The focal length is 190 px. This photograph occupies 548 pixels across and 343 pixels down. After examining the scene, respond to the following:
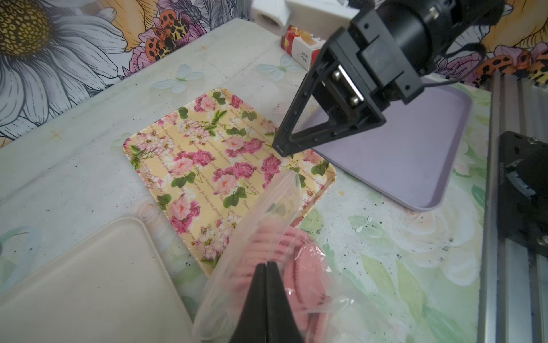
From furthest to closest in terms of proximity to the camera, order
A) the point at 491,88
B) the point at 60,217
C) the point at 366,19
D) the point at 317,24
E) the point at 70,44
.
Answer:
the point at 491,88, the point at 70,44, the point at 60,217, the point at 317,24, the point at 366,19

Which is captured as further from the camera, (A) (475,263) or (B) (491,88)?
(B) (491,88)

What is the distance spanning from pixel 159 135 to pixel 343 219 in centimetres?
33.3

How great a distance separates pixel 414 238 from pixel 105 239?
39.5cm

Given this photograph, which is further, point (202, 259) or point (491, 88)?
point (491, 88)

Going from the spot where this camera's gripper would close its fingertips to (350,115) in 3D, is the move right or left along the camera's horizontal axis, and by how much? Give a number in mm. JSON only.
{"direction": "right", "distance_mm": 61}

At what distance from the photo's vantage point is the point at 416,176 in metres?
0.291

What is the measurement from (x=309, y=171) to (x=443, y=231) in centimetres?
18.3

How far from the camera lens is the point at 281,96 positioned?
0.408m

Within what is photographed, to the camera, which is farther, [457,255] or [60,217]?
[60,217]

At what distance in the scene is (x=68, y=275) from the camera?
0.740ft

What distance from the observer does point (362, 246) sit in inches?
9.40

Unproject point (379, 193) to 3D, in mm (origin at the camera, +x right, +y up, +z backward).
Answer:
(161, -37, -279)

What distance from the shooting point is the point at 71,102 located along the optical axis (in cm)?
42.7

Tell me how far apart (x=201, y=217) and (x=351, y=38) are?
24.5 centimetres

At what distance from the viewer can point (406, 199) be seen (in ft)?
0.886

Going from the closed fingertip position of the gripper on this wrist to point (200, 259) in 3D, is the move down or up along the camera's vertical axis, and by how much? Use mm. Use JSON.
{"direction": "down", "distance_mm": 51}

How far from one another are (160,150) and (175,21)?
41.9 centimetres

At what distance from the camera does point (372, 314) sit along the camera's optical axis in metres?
0.201

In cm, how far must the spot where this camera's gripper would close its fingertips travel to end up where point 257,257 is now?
5.6

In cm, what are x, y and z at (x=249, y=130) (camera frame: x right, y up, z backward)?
(-3.4, 6.0, -35.0)

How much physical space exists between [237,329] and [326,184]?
240 mm

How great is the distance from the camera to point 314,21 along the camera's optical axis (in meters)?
0.160

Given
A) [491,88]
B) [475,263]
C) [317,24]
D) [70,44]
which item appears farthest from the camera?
[491,88]

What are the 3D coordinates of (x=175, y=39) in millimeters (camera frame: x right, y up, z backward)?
(-269, 343, -559)

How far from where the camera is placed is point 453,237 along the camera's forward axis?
242 millimetres

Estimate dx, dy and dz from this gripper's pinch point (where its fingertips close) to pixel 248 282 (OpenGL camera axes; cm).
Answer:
(-1.4, -2.6, -4.0)
